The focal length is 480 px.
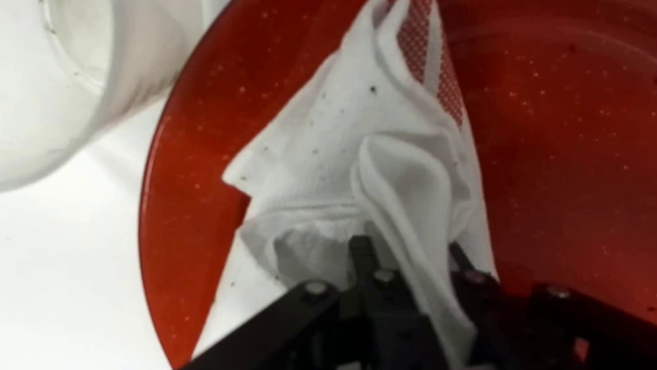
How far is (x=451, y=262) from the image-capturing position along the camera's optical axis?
0.143m

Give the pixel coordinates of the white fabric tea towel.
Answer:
(323, 136)

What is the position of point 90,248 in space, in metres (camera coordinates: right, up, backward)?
(-0.107, -0.029, -0.212)

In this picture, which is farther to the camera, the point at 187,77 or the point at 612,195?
the point at 612,195

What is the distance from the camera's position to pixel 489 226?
187 millimetres

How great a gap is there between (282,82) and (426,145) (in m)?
0.051

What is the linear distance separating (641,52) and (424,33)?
0.072 meters

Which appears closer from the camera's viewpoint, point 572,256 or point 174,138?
point 174,138

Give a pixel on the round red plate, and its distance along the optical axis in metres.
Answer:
[585,163], 0.175 metres

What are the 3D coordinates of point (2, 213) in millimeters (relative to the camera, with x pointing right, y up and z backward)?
(-146, -13, -210)

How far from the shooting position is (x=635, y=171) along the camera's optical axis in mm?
175

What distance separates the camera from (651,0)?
15.3cm

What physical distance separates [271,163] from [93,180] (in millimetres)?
89

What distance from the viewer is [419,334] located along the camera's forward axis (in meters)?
0.098

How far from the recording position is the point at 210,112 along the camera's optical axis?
16.0cm

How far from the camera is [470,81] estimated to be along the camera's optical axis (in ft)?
0.557

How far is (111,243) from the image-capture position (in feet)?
0.691

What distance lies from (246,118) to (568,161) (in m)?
0.115
